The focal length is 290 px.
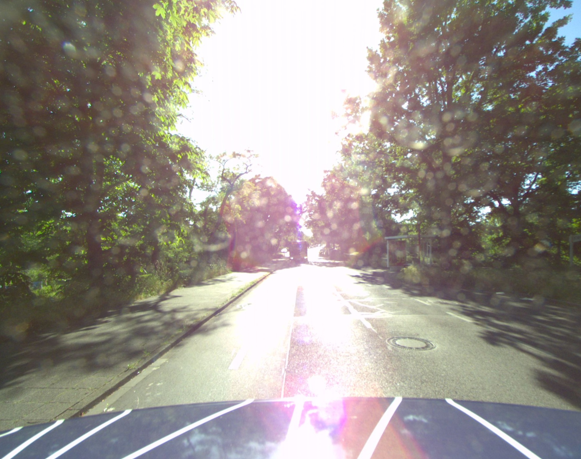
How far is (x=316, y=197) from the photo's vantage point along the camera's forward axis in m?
47.9

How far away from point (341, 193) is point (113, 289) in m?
25.9

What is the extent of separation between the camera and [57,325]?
595 cm

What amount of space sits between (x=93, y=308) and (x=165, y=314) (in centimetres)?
169

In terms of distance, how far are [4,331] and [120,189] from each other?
6.85 metres

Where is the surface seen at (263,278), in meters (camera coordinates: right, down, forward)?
(-1.55, 2.90, 16.82)

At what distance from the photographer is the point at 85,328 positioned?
20.3 ft

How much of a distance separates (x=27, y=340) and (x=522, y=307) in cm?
1164

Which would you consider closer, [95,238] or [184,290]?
[95,238]

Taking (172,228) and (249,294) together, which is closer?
(249,294)

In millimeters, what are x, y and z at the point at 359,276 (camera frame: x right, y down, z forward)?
(4249, 2942, 17441)

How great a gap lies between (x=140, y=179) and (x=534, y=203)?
25.0m

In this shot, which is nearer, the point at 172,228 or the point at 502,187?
the point at 172,228

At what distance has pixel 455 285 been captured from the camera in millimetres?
11327

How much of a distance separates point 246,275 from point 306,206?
30.6 meters

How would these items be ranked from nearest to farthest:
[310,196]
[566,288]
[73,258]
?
[566,288] → [73,258] → [310,196]

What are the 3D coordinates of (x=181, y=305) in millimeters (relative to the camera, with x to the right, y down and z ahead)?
(-3292, 2321, 8680)

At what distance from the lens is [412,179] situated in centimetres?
2437

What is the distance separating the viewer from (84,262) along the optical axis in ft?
32.7

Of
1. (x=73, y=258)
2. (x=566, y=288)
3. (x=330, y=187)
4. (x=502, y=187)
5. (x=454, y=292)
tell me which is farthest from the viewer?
(x=330, y=187)

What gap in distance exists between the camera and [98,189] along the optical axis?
372 inches

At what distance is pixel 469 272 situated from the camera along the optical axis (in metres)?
12.7

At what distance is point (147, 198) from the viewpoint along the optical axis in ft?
32.8
